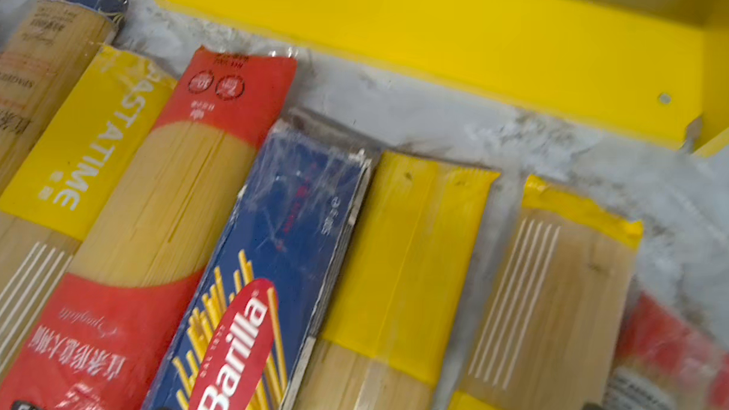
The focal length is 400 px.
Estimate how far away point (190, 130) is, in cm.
27.9
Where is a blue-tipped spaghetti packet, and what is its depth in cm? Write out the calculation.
Position in the image: (228, 376)
Edge pixels: (184, 315), (304, 366)
Span in pixels = √((304 − 184)² + (366 − 315)²) = 130 px
Actual span ≈ 7.4 cm
Depth = focal length × actual span / span in pixels = 400 × 7.4 / 130 = 22.8 cm
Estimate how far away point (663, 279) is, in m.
0.293
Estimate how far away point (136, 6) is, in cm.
39.7
